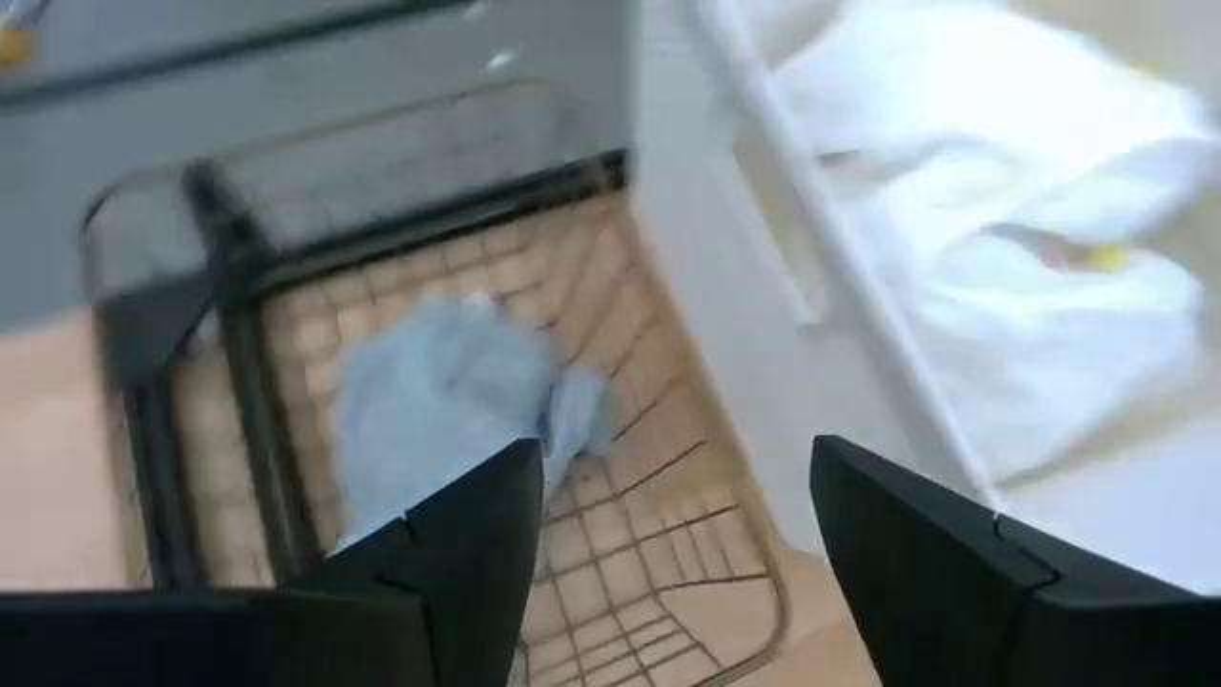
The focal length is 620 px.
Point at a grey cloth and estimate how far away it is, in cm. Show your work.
Pixel: (455, 384)
Edges: (337, 435), (590, 370)
Size in pixels = √((590 - 337)² + (435 - 370)²) = 261 px
Real size ≈ 13.9 cm
Distance from the camera = focal length · real size / size in pixels = 620 · 13.9 / 261 = 33.0 cm
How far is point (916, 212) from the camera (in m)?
0.271
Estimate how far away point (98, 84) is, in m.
1.395
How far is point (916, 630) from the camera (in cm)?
7.5
